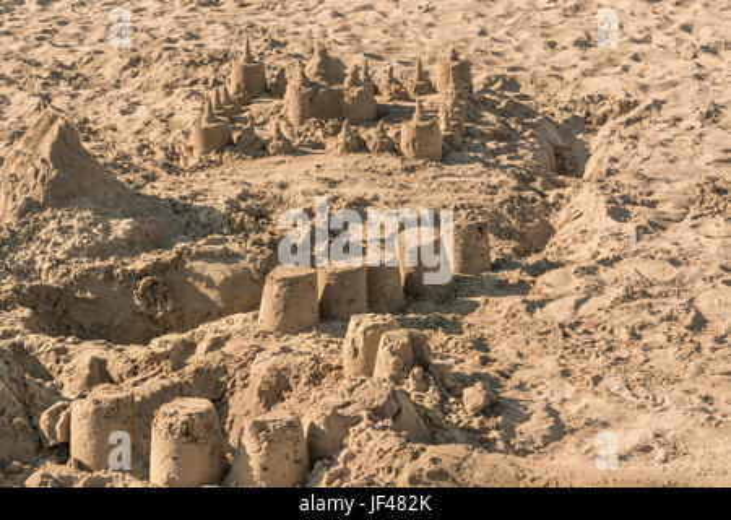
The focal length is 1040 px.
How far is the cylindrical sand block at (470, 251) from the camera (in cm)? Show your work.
Endpoints: (473, 220), (473, 275)
Physical size ≈ 39.4 cm
Apparent size = 275 − 220 = 55 px
Depth = focal length × physical size ÷ apparent size = 1040 × 39.4 ÷ 55 = 745.0 cm
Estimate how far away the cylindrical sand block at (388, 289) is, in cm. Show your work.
Endpoints: (385, 266), (385, 313)
Physical size ≈ 32.1 cm
Apparent size = 313 − 266 = 47 px
Depth = focal length × physical size ÷ apparent size = 1040 × 32.1 ÷ 47 = 710.3 cm
